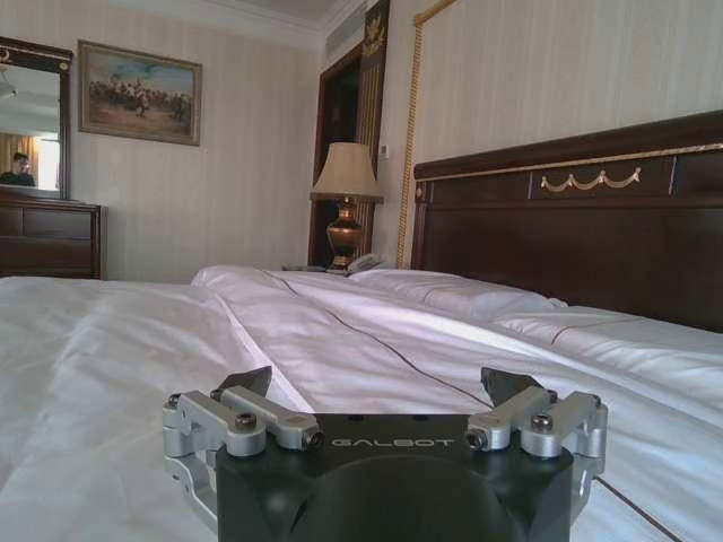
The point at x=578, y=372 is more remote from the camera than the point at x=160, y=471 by 0.20 m.
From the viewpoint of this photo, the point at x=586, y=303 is 1.35 m away.
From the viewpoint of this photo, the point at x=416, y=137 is 2.31 m away.
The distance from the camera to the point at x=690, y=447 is 0.43 m.
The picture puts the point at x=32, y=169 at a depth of 2.92 m.
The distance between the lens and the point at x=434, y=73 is 2.18 m.
